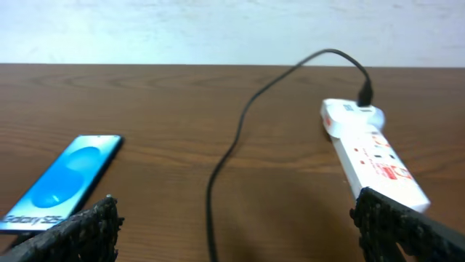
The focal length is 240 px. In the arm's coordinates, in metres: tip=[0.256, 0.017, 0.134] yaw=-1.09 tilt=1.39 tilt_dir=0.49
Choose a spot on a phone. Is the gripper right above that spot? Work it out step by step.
Phone: at (54, 199)
Going straight down, the gripper lands: below the image
Gap right in the image ≈ -0.209 m
Gap up in the image ≈ 0.116 m
Image right, in the arm's axes = (cos(yaw), sin(yaw)) = (cos(-1.09), sin(-1.09)) = (0.462, -0.887)
Image up, in the arm's axes = (-sin(yaw), cos(yaw)) = (0.887, 0.462)
Move = gap right × image right + gap up × image up = -0.209 × (0.462, -0.887) + 0.116 × (0.887, 0.462) = (0.006, 0.239) m
Target = tip + move = (0.256, 0.017) + (0.006, 0.239) = (0.262, 0.256) m
Length of the move = √(0.006² + 0.239²) = 0.239 m
Lined up (within 0.02 m)? 0.239 ≥ 0.02, so no
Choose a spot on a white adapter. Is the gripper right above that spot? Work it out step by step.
White adapter: at (375, 169)
Going straight down, the gripper lands: below the image
Gap right in the image ≈ 0.162 m
Gap up in the image ≈ 0.138 m
Image right, in the arm's axes = (cos(yaw), sin(yaw)) = (cos(-1.09), sin(-1.09)) = (0.462, -0.887)
Image up, in the arm's axes = (-sin(yaw), cos(yaw)) = (0.887, 0.462)
Move = gap right × image right + gap up × image up = 0.162 × (0.462, -0.887) + 0.138 × (0.887, 0.462) = (0.197, -0.080) m
Target = tip + move = (0.256, 0.017) + (0.197, -0.080) = (0.453, -0.063) m
Length of the move = √(0.197² + (-0.080)²) = 0.213 m
Lined up (within 0.02 m)? 0.213 ≥ 0.02, so no
